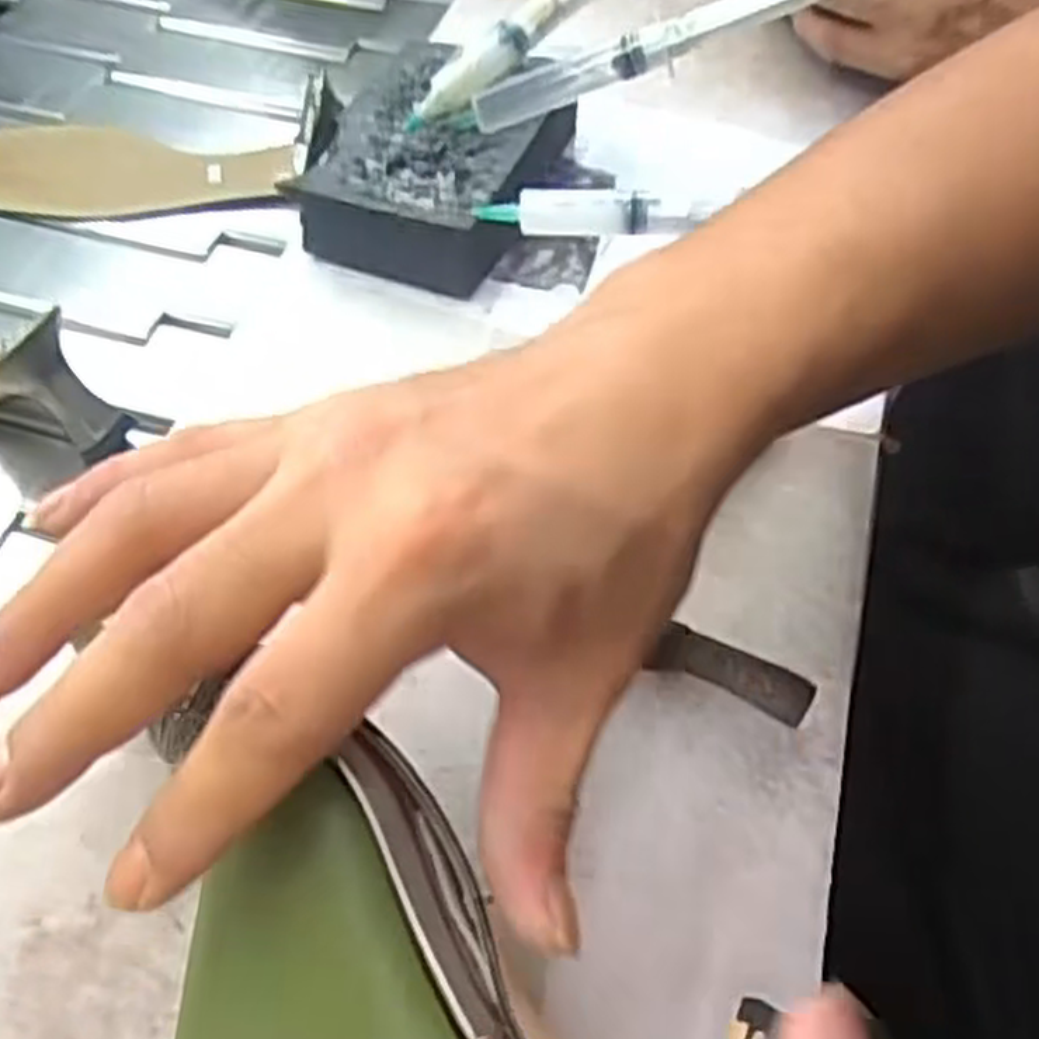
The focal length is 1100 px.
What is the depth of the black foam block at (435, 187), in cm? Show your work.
Opposite edges: (447, 47), (321, 262)
Real span ≈ 10.7 cm
Span in the image = √((447 − 321)² + (262 − 47)²) = 249 px
Depth = focal length × real span ÷ span in the image = 1100 × 10.7 ÷ 249 = 47.3 cm
